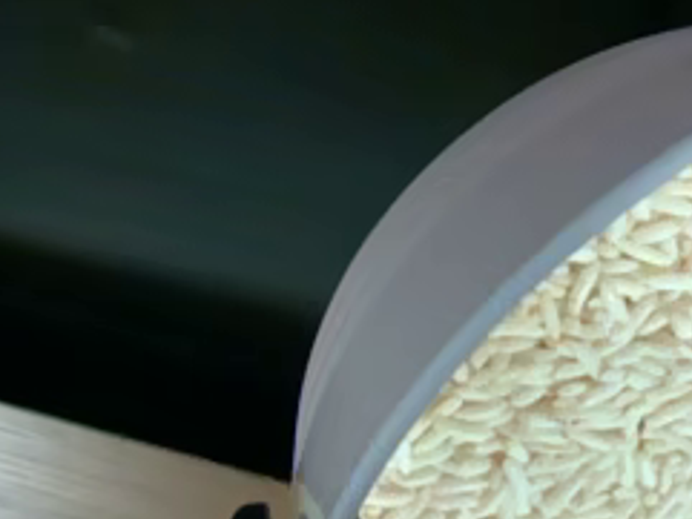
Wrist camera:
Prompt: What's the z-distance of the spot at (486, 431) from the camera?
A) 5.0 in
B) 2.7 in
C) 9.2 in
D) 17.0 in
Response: A

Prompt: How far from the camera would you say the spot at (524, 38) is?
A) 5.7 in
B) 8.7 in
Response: B

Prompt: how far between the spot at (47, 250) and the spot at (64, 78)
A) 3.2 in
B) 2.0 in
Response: B

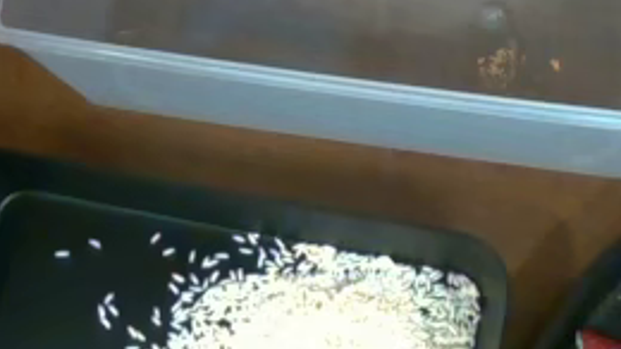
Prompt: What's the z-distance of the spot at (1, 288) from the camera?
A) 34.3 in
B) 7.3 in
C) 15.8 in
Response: C

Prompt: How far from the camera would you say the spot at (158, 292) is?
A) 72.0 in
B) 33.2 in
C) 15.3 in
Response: C

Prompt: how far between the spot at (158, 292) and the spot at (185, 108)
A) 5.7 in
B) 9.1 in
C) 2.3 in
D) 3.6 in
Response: D

